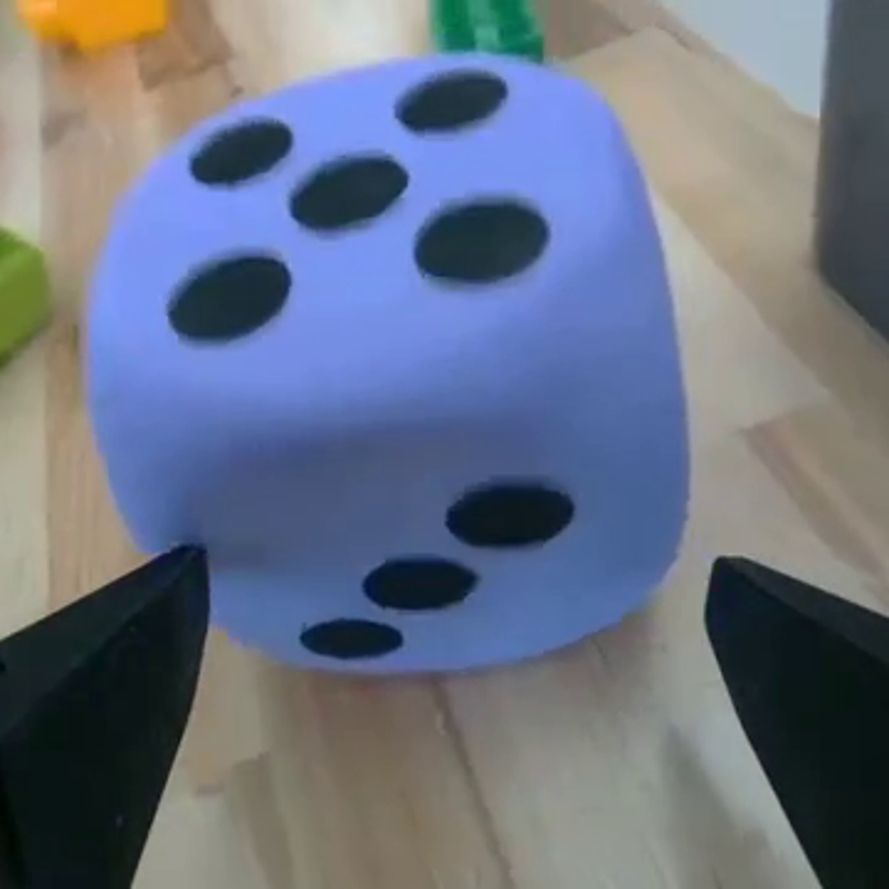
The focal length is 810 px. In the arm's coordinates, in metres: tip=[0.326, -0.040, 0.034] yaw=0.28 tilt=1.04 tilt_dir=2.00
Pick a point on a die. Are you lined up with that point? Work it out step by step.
Die: at (388, 403)
Going straight down, the gripper lands at: (509, 704)
Offset right in the image: about -0.003 m
Offset up in the image: about 0.009 m
Image right, in the arm's axes = (cos(yaw), sin(yaw)) = (cos(0.28), sin(0.28)) = (0.961, 0.276)
Image up, in the arm's axes = (-sin(yaw), cos(yaw)) = (-0.276, 0.961)
Move = offset right * image right + offset up * image up = -0.003 * (0.961, 0.276) + 0.009 * (-0.276, 0.961) = (-0.005, 0.008) m
Goal = tip + move = (0.326, -0.040) + (-0.005, 0.008) = (0.321, -0.032) m
Distance to move = sqrt((-0.005)^2 + 0.008^2) = 0.009 m
Lined up (within 0.02 m)? 0.009 < 0.02, so yes
